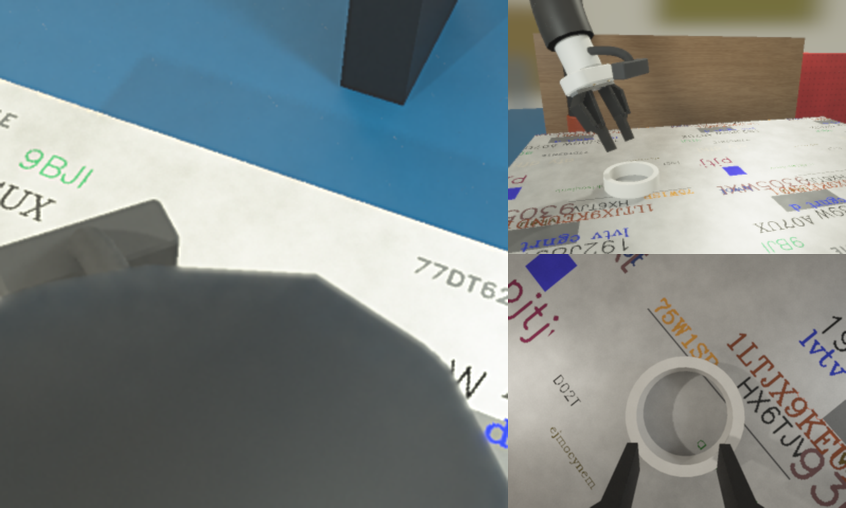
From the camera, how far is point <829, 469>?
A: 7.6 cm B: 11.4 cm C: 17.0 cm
C: 17.0 cm
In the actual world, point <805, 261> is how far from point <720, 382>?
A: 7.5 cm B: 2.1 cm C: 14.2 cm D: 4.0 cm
C: 14.2 cm
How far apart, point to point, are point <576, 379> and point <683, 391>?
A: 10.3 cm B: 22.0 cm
A: 10.3 cm
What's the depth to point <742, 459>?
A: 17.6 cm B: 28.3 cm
A: 17.6 cm
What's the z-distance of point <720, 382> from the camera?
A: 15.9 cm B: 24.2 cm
A: 15.9 cm
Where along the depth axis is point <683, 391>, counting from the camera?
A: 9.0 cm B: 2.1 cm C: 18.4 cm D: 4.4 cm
C: 18.4 cm
